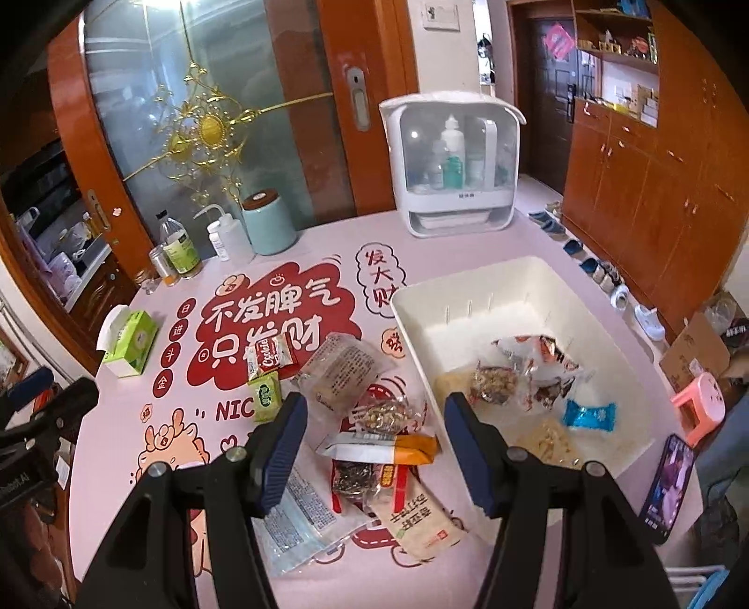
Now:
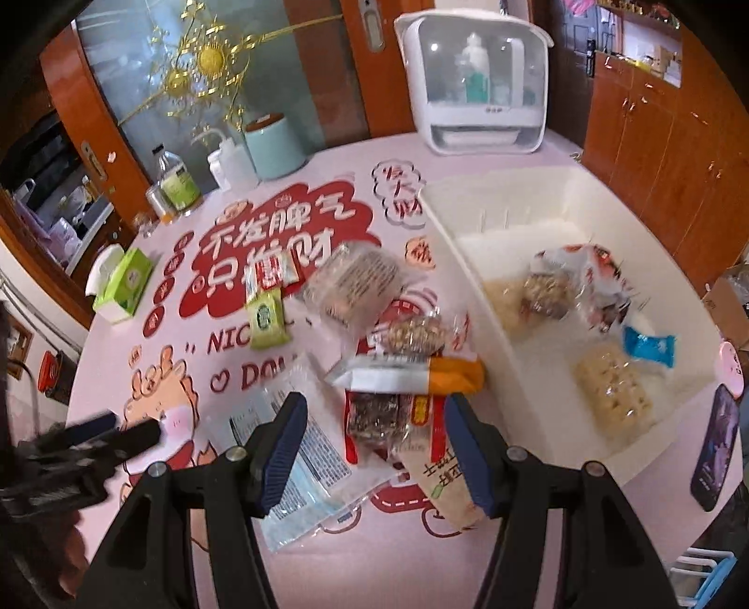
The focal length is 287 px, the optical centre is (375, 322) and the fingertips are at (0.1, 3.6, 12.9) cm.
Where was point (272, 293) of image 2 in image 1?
[271, 375]
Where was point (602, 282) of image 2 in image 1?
[545, 367]
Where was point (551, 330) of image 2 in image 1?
[496, 411]
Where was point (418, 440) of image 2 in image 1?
[385, 497]
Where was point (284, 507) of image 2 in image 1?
[287, 543]
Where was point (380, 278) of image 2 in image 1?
[359, 371]
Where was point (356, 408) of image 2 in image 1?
[340, 473]
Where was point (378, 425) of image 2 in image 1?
[356, 486]
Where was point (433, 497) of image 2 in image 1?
[398, 537]
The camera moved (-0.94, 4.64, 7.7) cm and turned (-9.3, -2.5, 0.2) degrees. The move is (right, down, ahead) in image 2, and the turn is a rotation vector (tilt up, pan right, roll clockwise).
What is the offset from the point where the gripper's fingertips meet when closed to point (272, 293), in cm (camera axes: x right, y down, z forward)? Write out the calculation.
Match in image 1: (271, 375)
Lens distortion: too large to triangulate
Estimated depth ~ 33.1 cm
Right of the camera ~ -12.4 cm
Down from the camera ~ -3.4 cm
From the fingertips = (right, down, depth) - fingertips = (-12.4, -3.4, 33.1) - (0.1, 3.6, 12.9) = (-12.5, -7.0, 20.2) cm
If I closed now, would that point be between the fingertips? no
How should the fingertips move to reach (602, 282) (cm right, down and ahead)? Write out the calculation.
Match in image 1: (545, 367)
Lens distortion: too large to triangulate
Estimated depth ~ 21.3 cm
Right of the camera ~ 22.3 cm
Down from the camera ~ -3.9 cm
From the fingertips = (right, down, depth) - fingertips = (22.3, -3.9, 21.3) - (0.1, 3.6, 12.9) = (22.2, -7.5, 8.4) cm
If I closed now, would that point be between the fingertips? no
